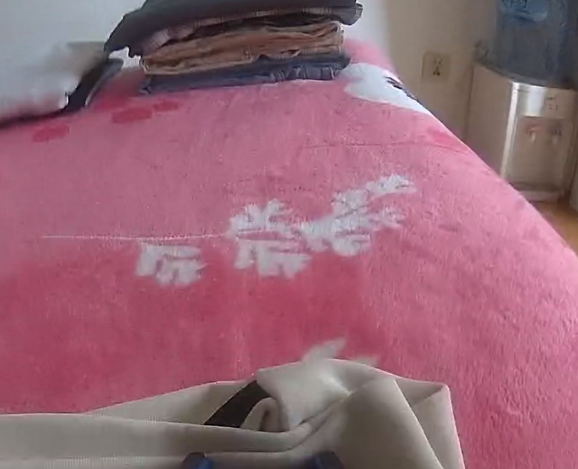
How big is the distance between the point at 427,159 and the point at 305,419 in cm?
27.2

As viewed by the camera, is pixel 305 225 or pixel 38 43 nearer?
pixel 305 225

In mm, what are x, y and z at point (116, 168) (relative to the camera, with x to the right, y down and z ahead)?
(-130, -54, 386)

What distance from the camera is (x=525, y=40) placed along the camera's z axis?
1262 mm

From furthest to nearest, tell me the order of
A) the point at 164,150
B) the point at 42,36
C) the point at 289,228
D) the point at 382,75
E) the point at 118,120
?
the point at 42,36
the point at 382,75
the point at 118,120
the point at 164,150
the point at 289,228

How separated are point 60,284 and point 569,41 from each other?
4.715 ft

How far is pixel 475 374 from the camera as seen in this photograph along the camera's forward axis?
0.616 feet

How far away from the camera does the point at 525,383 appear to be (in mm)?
183

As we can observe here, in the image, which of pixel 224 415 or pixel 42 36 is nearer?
pixel 224 415

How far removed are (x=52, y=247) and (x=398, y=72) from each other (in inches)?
55.23

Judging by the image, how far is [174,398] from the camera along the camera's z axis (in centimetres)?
14.7

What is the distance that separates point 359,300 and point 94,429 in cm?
13.2

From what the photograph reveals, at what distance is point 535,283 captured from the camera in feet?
0.786

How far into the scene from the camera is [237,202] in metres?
0.316

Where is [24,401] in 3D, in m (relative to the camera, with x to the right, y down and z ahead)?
(-0.109, 0.065, 0.187)

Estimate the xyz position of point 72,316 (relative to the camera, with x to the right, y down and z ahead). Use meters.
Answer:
(-0.103, 0.036, 0.232)

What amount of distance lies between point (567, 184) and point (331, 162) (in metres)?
1.317

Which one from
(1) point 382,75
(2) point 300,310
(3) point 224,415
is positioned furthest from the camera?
(1) point 382,75

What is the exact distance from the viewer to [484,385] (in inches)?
7.21

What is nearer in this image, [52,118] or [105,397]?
[105,397]

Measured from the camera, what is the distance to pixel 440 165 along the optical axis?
0.356 metres

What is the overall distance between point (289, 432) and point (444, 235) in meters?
0.175

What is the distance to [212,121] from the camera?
461 mm
